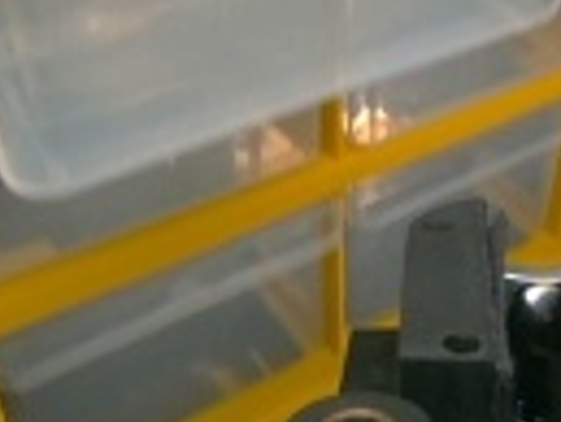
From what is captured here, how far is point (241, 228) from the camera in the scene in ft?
0.984

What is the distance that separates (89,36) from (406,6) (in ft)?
0.189

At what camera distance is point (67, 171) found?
0.499 ft

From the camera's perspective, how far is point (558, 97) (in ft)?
1.170

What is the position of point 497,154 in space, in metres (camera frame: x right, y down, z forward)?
(0.083, -0.022, 0.350)

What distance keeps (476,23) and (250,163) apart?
129 mm

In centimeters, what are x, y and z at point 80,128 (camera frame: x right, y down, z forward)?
(-2.9, -1.2, 15.0)

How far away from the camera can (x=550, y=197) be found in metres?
0.409

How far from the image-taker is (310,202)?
0.311 metres

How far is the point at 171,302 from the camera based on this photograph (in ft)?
0.976

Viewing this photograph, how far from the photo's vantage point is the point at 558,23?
0.343m

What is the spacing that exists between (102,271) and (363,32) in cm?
13.8

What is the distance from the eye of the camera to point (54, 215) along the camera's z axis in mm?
268

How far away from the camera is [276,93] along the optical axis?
0.165m

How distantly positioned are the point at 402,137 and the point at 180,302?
0.092 m

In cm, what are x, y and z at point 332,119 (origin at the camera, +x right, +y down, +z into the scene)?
(1.8, -2.9, 30.6)
